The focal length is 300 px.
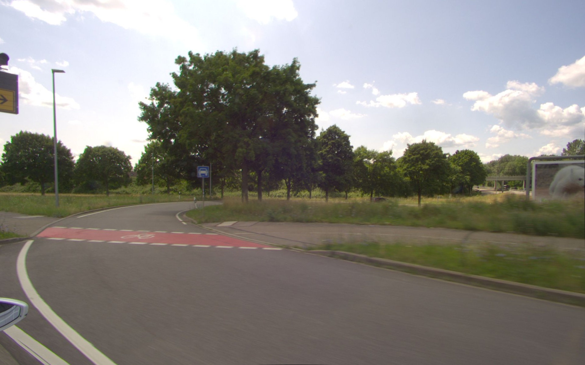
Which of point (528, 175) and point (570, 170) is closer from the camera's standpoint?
point (570, 170)

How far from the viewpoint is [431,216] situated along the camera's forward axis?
11551mm

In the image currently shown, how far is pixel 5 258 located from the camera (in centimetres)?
658

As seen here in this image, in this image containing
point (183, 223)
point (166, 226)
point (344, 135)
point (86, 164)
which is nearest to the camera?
point (166, 226)

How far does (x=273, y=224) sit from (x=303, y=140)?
1105 centimetres

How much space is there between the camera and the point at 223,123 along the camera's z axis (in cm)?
1949

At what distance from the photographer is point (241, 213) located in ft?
60.8

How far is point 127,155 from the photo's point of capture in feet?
208

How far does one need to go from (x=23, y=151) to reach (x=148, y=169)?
20449mm

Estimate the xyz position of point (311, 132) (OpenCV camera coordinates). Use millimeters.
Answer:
(1604, -4642, 25889)

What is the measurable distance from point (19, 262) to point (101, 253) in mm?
1508

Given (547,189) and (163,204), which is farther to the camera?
(547,189)

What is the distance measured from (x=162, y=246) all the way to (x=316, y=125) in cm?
2012

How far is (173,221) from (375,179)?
1765 inches

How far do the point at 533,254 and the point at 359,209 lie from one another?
29.5ft

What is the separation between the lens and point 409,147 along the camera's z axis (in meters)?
61.7

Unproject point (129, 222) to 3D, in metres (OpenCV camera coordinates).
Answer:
(-8.11, 1.65, 14.87)

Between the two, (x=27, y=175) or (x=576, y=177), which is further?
(x=27, y=175)

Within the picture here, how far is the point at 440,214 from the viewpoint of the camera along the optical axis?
12.3m

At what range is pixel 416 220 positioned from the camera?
1198 cm

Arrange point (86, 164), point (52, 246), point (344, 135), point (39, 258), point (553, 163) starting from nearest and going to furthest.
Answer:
point (39, 258) → point (52, 246) → point (553, 163) → point (344, 135) → point (86, 164)

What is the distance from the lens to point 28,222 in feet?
42.9

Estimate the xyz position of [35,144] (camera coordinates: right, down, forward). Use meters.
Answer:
(-47.92, -7.92, 55.75)
